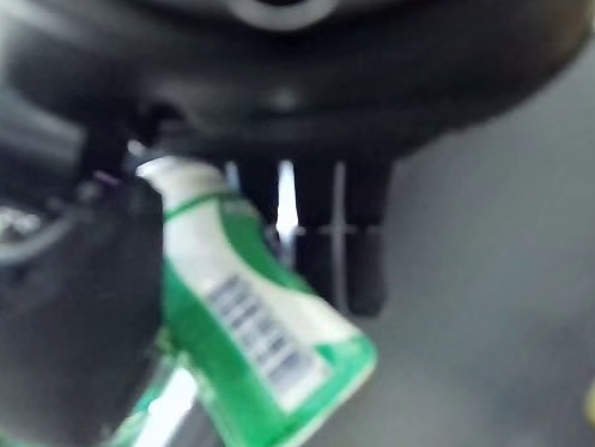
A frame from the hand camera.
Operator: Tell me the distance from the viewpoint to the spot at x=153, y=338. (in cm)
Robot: ~7.5 cm
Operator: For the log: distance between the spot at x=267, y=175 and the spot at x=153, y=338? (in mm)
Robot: ~57 mm
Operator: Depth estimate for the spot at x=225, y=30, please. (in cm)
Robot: ~4.9 cm
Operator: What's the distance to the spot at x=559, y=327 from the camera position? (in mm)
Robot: ~378 mm
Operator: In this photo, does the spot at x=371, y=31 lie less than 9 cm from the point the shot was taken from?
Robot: yes
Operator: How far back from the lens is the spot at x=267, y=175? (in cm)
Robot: ~11.1 cm
